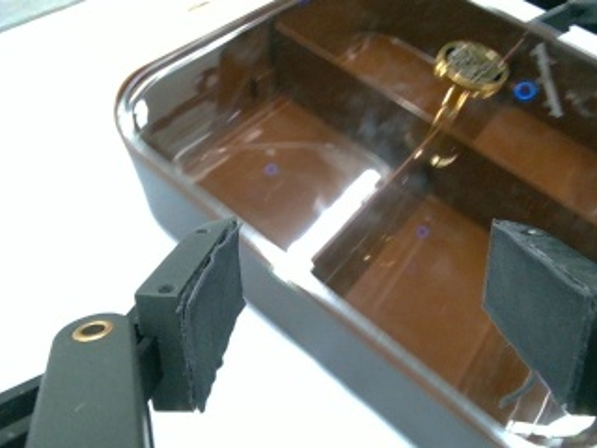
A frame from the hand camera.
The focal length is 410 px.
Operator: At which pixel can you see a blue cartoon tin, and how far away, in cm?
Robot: This image doesn't seem to have a blue cartoon tin in it.
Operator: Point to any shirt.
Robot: I can't tell, because I don't see any shirt.
